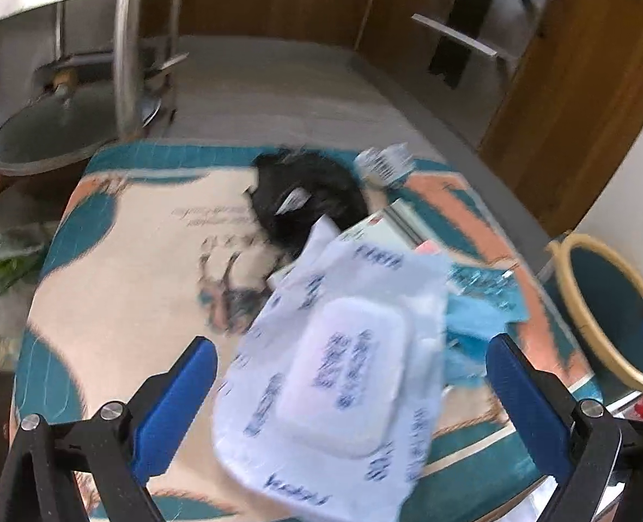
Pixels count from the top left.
[INFO] the surface at (x=249, y=345) observed depth (cm): 20.4
[INFO] the surface at (x=509, y=157) depth from viewpoint (cm): 75.7
[INFO] camera depth of the surface at (x=367, y=291) (cm): 21.7
[INFO] depth reading for the surface at (x=634, y=297) (cm): 35.6
[INFO] the surface at (x=406, y=166) camera distance (cm): 35.0
[INFO] how much farther the surface at (x=407, y=53) is than the surface at (x=614, y=223) (cm): 70.1
